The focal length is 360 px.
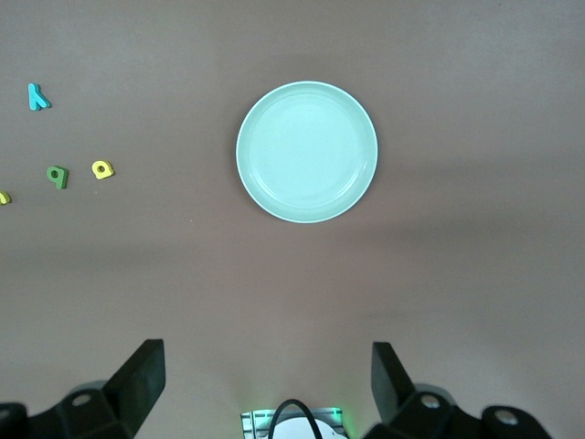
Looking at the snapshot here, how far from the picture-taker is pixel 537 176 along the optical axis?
0.534 m

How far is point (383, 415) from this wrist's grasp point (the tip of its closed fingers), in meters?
0.057

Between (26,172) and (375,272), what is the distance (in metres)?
0.559

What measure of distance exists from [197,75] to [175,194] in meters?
0.175

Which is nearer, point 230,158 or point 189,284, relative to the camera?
point 230,158

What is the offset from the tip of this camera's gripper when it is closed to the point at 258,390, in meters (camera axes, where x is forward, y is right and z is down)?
(0.502, -0.058, 0.262)

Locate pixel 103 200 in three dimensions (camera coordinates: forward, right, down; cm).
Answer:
(53.9, -29.3, -3.1)

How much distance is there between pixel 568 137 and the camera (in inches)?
20.30

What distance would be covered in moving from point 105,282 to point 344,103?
0.476 m

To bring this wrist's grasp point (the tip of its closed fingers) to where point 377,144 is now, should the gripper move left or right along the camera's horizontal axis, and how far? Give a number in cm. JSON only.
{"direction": "right", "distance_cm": 12.5}

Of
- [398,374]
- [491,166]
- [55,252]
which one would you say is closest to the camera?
[398,374]

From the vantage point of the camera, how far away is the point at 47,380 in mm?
651

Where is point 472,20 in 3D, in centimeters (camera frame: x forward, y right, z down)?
(46.5, 23.5, -26.6)

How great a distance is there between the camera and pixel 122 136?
508 mm

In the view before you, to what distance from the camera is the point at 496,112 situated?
0.503 meters

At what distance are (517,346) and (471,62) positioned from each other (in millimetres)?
499

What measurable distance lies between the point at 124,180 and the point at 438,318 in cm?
56.4

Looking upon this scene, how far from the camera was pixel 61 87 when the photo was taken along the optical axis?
485mm

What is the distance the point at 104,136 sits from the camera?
50.8cm

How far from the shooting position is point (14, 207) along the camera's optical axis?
54.1 centimetres

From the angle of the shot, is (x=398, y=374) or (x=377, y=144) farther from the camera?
(x=377, y=144)

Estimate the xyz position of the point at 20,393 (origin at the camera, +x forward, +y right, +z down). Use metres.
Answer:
(0.659, -0.514, 0.324)

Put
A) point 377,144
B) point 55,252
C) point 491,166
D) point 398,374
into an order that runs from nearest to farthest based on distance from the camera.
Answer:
1. point 398,374
2. point 377,144
3. point 491,166
4. point 55,252

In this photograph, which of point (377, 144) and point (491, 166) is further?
point (491, 166)

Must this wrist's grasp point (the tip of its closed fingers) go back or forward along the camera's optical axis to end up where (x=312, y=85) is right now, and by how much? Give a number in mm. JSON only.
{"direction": "forward", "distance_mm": 310}

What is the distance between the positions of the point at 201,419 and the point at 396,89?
68.7 centimetres

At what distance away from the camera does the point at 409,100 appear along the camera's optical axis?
496 millimetres
